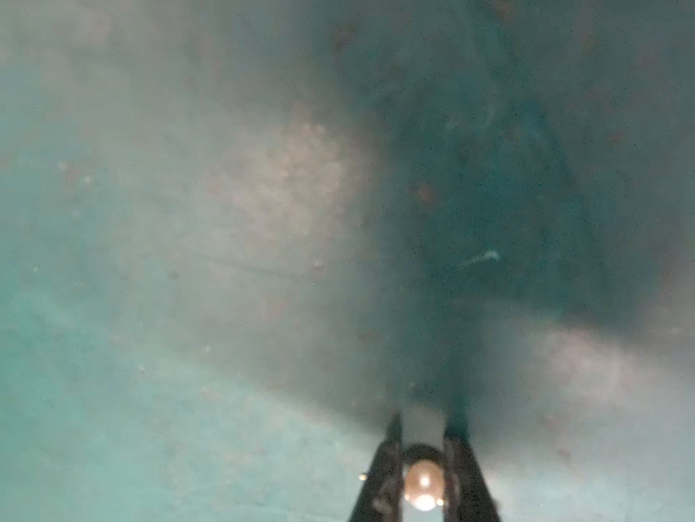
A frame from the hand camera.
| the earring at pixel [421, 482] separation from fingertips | 0.4 centimeters |
